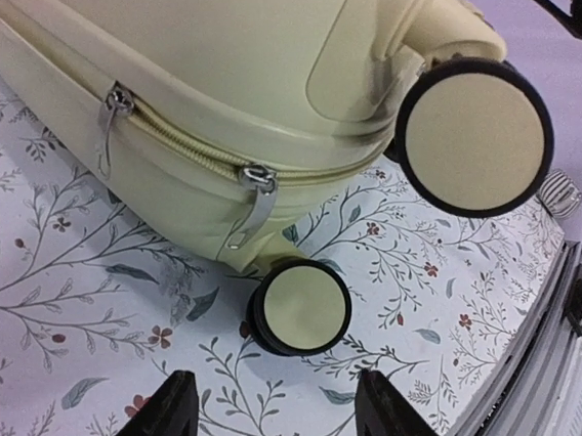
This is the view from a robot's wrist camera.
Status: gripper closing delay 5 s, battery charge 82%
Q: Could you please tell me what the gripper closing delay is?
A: The gripper closing delay is 5 s.
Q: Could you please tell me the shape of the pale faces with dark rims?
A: Round, like discs
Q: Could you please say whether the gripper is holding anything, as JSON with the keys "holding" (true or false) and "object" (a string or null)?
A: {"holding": false, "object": null}
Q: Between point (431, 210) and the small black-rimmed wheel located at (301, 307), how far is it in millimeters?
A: 265
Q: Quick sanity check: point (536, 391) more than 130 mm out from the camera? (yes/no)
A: yes
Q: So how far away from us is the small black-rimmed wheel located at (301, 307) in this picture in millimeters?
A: 184
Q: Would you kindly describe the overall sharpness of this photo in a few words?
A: Slightly soft, but mostly clear
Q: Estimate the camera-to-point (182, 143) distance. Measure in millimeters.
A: 128
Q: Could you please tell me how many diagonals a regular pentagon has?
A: A regular pentagon has five diagonals.
